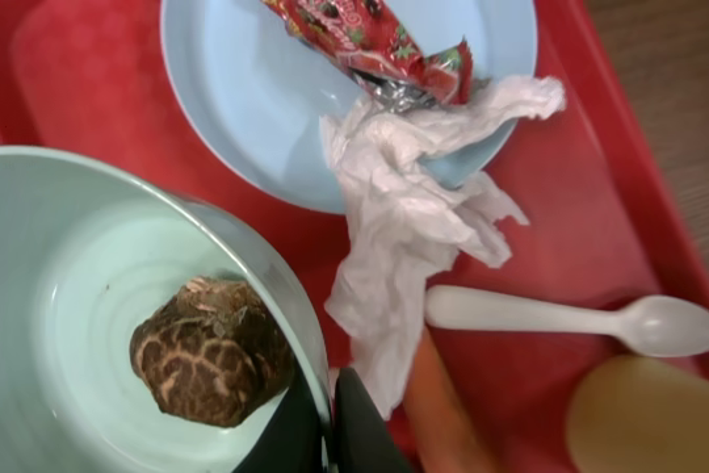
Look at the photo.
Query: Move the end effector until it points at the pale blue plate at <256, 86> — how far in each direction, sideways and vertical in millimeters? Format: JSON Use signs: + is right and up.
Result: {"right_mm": -38, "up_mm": 46}
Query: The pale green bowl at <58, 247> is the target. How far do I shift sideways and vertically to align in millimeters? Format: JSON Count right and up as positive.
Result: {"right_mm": -78, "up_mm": 16}
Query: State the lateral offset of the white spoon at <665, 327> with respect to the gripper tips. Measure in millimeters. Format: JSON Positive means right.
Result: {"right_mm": 176}
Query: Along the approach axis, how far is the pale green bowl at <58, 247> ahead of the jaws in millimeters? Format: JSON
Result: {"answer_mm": 37}
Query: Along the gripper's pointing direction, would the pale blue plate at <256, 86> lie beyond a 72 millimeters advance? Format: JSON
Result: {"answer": true}
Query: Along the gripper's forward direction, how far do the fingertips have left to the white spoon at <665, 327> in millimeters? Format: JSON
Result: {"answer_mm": 108}
